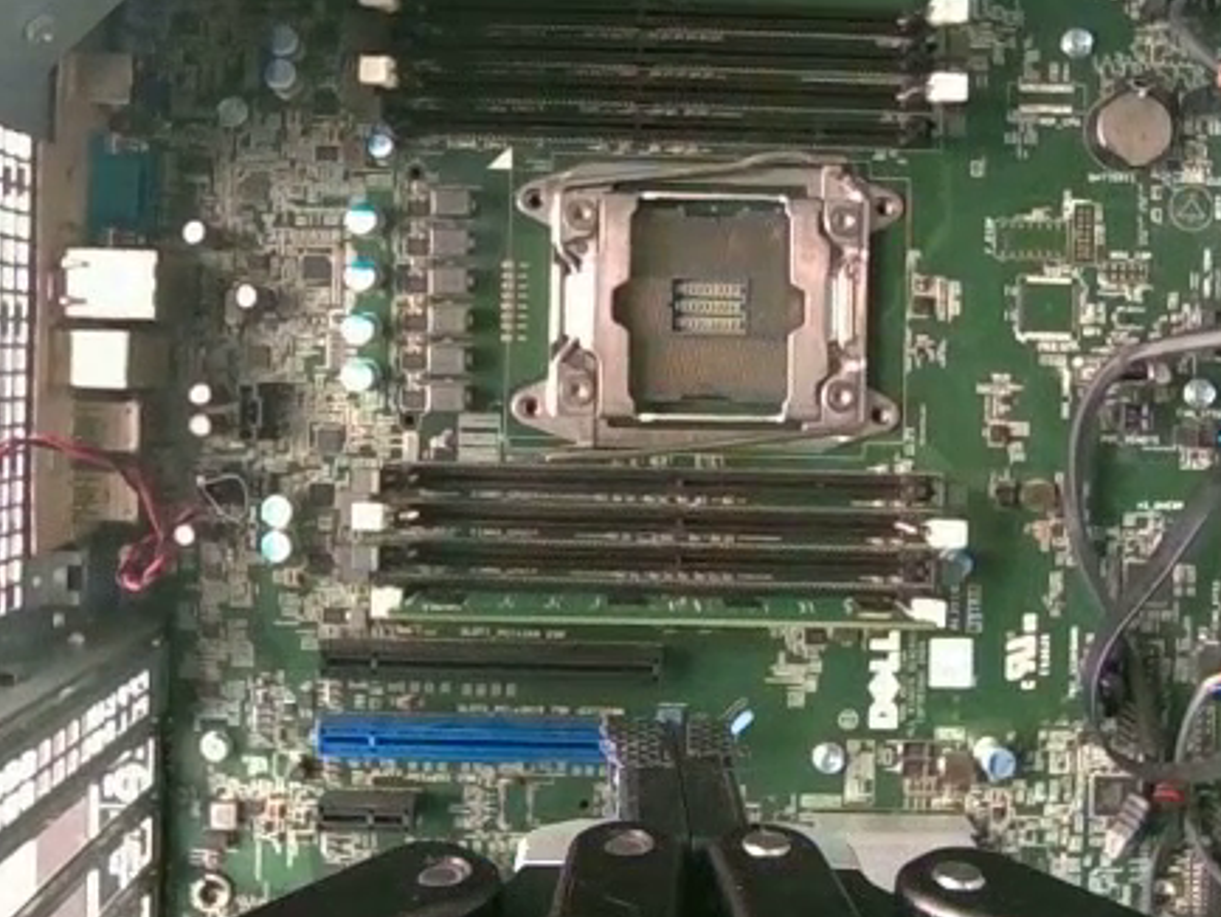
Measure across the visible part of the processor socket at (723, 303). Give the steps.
True size ≈ 8.4 cm
Opposite edges: (552, 299), (864, 307)
Apparent size = sqrt((864 - 552)^2 + (307 - 299)^2) = 312 px
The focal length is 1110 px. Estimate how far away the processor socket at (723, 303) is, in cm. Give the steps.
Depth = focal length * true size / apparent size = 1110 * 8.4 / 312 = 29.9 cm
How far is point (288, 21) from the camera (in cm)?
30.2
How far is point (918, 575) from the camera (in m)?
0.291
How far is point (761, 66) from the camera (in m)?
0.300
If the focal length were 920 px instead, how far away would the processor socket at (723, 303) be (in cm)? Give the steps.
Depth = focal length * true size / apparent size = 920 * 8.4 / 312 = 24.8 cm
